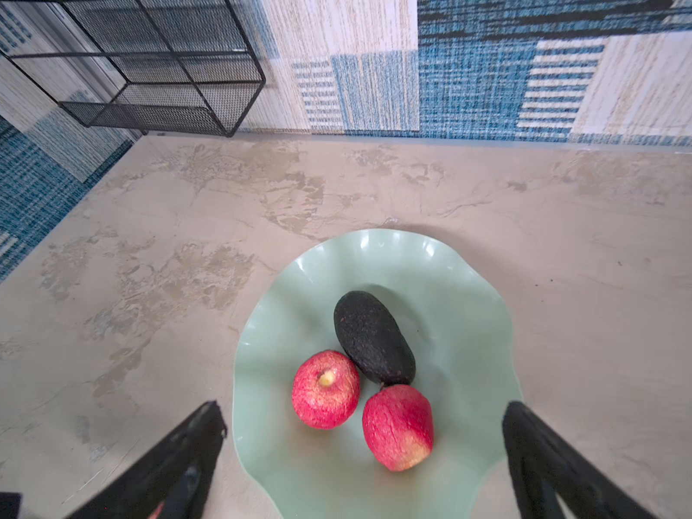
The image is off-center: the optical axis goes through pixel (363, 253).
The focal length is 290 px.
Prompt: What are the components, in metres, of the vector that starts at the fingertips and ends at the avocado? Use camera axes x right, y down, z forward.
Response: (0.006, 0.011, 0.153)

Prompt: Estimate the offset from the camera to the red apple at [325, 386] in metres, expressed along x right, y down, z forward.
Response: (-0.029, 0.096, 0.229)

